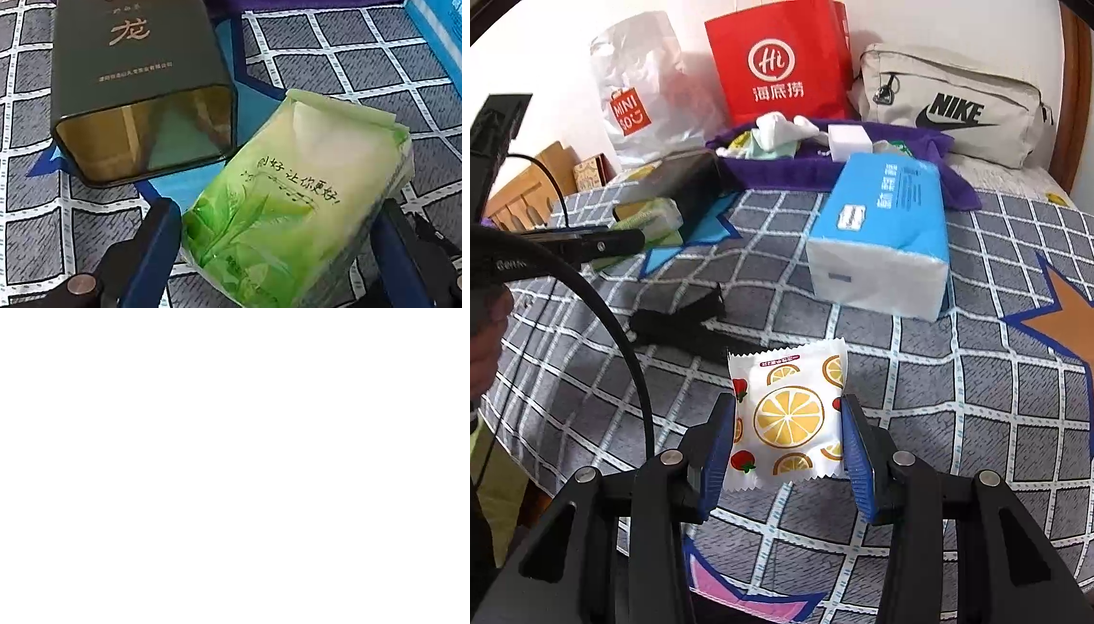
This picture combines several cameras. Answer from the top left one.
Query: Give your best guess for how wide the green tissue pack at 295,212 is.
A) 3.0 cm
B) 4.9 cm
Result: B
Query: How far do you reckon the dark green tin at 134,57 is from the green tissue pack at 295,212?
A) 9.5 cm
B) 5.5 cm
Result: A
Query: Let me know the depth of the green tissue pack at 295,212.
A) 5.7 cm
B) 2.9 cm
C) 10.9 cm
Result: C
